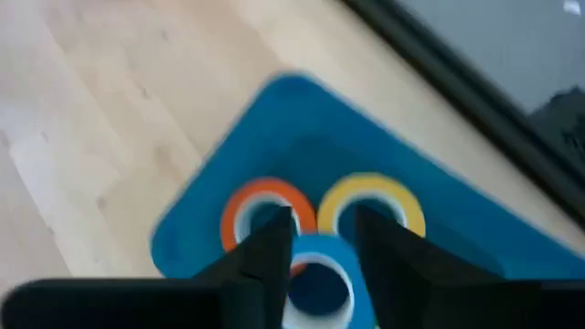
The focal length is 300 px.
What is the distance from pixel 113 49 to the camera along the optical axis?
268mm

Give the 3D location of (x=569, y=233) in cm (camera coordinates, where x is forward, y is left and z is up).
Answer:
(17.5, -16.3, -3.9)

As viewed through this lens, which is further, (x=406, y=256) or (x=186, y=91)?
(x=186, y=91)

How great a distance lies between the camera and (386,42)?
219 mm

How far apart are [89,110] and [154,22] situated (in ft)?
0.320

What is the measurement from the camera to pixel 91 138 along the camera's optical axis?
0.254m

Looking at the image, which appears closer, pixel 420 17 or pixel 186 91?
pixel 420 17

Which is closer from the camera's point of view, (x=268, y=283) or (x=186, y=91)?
(x=268, y=283)

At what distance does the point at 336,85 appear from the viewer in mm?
221

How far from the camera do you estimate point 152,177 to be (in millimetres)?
236

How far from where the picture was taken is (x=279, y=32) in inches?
9.39

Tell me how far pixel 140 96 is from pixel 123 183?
75 mm

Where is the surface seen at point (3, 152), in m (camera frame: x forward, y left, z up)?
(0.269, 0.267, 0.014)

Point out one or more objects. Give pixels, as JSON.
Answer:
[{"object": "blue bin", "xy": [273, 119]}]

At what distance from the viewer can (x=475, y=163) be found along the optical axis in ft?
0.635

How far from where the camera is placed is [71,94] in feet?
0.877

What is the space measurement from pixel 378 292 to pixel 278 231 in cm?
3.4

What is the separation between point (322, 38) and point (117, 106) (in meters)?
0.183
